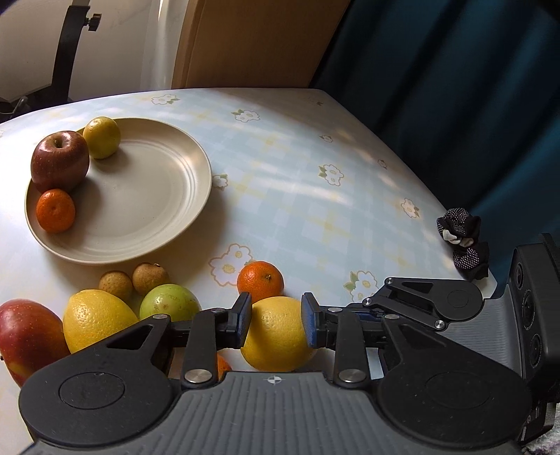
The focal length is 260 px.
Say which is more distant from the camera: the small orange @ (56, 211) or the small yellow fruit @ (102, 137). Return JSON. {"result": "small yellow fruit"}
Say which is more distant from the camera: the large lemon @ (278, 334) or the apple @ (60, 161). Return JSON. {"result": "apple"}
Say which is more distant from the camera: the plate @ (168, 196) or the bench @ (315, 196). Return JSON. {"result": "bench"}
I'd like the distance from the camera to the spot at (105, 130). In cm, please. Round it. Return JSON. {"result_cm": 22}
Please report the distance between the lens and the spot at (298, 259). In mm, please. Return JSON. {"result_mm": 256}
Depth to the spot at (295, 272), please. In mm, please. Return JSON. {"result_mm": 246}
